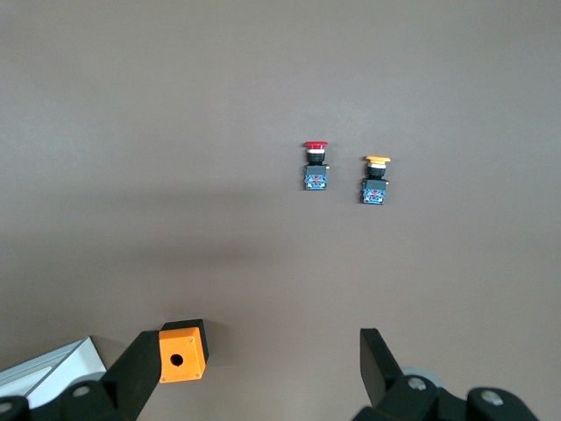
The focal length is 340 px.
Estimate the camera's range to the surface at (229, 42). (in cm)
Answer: ~54.0 cm
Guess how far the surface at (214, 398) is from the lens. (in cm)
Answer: ~64.0 cm
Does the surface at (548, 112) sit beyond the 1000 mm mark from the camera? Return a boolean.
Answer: False
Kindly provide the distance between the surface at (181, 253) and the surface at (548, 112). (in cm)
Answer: ~66.2 cm
